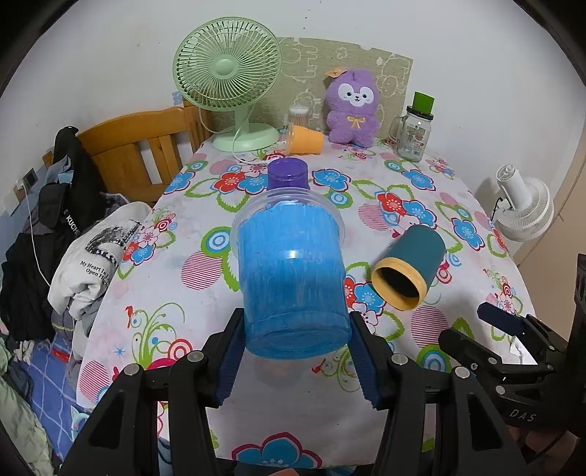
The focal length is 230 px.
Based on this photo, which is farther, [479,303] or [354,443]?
[479,303]

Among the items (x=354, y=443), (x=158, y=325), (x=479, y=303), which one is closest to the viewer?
(x=354, y=443)

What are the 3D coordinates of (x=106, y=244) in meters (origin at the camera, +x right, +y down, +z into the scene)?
(-0.440, -0.023, 0.390)

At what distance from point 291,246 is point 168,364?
0.653 ft

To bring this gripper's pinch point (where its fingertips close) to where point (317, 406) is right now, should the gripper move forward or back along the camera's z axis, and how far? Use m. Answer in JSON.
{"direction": "forward", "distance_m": 0.045}

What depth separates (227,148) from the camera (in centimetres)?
48.2

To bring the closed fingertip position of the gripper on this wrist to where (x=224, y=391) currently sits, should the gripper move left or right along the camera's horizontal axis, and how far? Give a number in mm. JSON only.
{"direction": "left", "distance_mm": 25}

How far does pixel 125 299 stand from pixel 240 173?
0.310 m

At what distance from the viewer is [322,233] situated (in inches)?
4.29

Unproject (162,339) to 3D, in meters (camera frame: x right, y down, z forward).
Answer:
(-0.148, 0.095, 0.207)

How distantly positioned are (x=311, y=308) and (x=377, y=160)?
0.497 metres

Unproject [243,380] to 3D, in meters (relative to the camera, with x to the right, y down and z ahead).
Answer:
(-0.050, 0.122, 0.189)

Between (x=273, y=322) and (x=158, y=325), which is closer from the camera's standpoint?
(x=273, y=322)

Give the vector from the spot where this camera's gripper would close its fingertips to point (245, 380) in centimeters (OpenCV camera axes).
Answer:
(-4.8, 8.7, 6.0)

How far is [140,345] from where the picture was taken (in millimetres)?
198

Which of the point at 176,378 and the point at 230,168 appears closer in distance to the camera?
the point at 176,378

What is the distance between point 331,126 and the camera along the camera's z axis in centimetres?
50.7

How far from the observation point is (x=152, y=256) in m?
0.280

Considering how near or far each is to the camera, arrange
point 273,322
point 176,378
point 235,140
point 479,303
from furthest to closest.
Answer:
point 235,140 > point 479,303 > point 273,322 > point 176,378

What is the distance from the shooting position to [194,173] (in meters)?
0.423

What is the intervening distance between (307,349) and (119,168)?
3.083 ft

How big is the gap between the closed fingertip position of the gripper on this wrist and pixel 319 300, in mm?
41

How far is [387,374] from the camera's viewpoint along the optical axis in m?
0.068

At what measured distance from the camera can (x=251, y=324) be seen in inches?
3.72

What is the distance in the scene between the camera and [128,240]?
442mm

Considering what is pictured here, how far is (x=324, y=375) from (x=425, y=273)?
14.6 centimetres

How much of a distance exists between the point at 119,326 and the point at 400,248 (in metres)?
0.351
